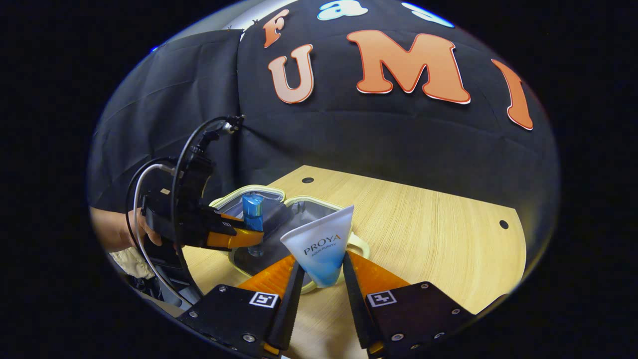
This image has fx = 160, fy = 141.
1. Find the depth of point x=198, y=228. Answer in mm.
I'd estimate 144 mm.
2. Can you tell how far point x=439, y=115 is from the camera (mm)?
Roughly 330 mm from the viewpoint.
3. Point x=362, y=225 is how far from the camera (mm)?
419 mm from the camera.
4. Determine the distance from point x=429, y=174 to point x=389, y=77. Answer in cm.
Estimated: 38.5 cm.
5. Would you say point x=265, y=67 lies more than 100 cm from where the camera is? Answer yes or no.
no
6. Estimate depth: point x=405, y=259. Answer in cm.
Depth: 29.7 cm.
